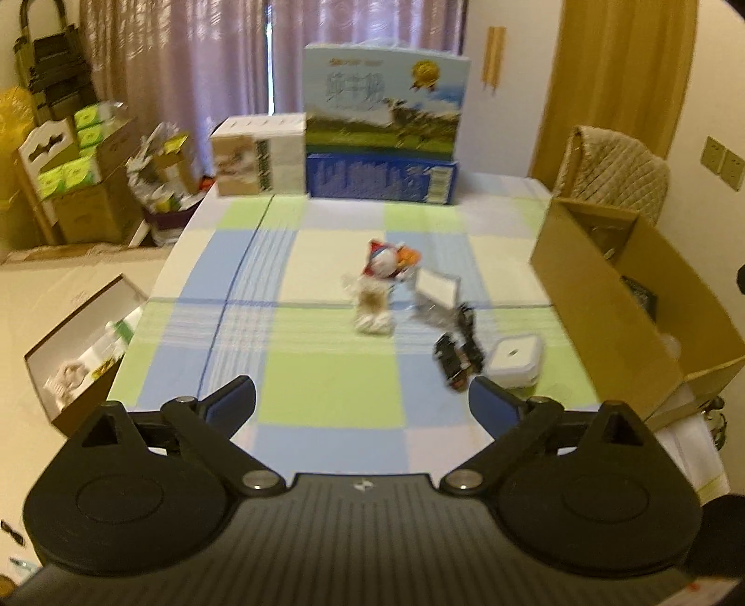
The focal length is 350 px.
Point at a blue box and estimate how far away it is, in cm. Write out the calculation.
Location: (381, 179)
Endpoints: (305, 173), (456, 180)
Span in the image = √((456 − 305)² + (180 − 173)²) = 151 px
Actual span ≈ 28.5 cm
Distance = focal length × actual span / span in the image = 350 × 28.5 / 151 = 66.1 cm
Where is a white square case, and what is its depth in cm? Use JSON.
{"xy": [514, 356], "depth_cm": 35.3}
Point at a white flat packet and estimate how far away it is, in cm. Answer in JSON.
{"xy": [437, 288], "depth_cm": 44.0}
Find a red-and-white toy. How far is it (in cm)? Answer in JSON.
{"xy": [389, 258], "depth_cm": 47.1}
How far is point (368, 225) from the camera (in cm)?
59.6
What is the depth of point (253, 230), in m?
0.565
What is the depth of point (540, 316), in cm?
45.8
